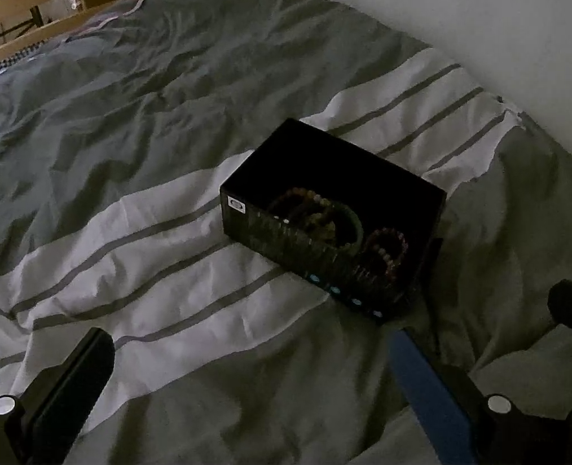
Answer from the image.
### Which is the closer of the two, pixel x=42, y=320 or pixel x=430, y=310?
pixel x=42, y=320

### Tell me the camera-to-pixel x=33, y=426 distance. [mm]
~56 mm

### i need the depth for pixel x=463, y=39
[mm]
~508 mm

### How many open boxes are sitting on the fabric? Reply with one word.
One

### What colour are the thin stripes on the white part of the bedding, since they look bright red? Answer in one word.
Grey

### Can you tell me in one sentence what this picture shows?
An open dark box holding beaded, bracelet-like loops sits on rumpled grey and white striped bedding, with two dark gripper fingers at the bottom edge.

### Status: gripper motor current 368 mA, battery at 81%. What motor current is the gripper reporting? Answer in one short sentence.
The gripper motor current is 368 mA.

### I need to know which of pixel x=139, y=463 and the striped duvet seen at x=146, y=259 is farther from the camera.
the striped duvet seen at x=146, y=259

